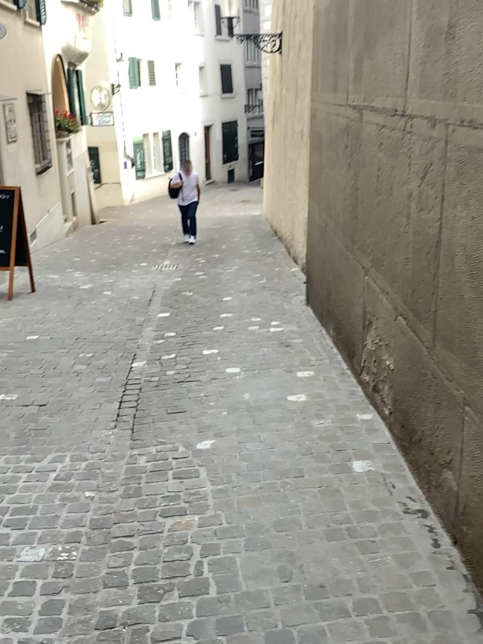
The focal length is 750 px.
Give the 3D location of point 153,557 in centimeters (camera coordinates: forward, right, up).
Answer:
(276, -32, -85)

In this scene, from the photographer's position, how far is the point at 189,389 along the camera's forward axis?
4.62 metres

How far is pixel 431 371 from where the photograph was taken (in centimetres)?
294

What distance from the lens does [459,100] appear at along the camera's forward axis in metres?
2.47

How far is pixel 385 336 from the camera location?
3.75 meters

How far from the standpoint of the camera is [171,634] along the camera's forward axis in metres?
2.33

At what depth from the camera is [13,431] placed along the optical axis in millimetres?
4005

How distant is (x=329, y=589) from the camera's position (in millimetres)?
2491

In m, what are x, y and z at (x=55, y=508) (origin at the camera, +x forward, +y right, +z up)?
(3.16, -0.77, -0.77)

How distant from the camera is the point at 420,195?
300cm

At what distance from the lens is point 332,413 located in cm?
410

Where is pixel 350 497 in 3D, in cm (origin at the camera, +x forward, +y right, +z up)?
(311, 45, -72)

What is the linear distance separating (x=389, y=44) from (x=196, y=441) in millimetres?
2139

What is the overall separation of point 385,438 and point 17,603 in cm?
190

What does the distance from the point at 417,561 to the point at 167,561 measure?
0.88m
